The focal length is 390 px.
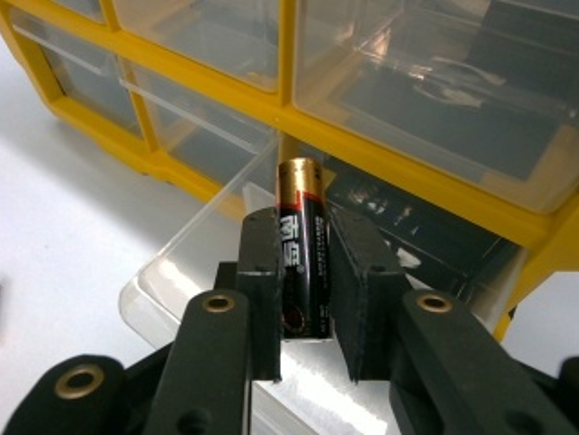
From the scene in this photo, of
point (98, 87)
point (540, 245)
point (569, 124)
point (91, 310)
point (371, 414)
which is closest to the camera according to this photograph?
point (569, 124)

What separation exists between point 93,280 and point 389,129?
213 millimetres

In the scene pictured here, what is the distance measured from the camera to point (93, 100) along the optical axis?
0.31m

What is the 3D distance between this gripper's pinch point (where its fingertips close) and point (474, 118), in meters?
0.08

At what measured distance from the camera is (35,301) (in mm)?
247

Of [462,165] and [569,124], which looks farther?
[462,165]

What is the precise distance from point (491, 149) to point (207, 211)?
111 mm

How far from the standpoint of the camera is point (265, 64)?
17.7 centimetres

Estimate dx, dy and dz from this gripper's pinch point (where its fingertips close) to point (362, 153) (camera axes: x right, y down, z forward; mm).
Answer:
(28, -34, 59)

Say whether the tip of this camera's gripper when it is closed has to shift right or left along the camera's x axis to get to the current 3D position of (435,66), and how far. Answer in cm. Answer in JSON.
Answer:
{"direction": "right", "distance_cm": 4.5}

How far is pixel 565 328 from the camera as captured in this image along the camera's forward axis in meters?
0.24

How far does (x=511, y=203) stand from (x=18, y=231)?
31.2 centimetres

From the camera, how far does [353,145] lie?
172 millimetres

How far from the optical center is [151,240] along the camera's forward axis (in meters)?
0.28

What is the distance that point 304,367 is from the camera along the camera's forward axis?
22.7 cm

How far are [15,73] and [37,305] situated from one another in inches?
11.48

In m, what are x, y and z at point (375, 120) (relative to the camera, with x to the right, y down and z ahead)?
(0.034, -0.039, 0.160)

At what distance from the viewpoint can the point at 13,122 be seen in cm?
35.5

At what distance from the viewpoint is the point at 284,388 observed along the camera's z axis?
0.718 feet

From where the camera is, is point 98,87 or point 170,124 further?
point 98,87

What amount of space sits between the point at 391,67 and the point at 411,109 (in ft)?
0.06

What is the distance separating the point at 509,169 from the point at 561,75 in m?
0.04

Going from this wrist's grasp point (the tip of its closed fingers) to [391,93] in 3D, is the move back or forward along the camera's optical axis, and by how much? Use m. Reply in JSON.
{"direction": "forward", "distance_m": 0.036}

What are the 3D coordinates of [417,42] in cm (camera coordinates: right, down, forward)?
(4.2, -5.8, 13.2)

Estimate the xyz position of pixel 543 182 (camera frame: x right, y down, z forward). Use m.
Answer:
(0.086, -0.012, 0.137)

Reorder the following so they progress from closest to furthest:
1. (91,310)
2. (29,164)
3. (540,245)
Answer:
(540,245)
(91,310)
(29,164)

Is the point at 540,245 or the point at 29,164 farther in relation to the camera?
the point at 29,164
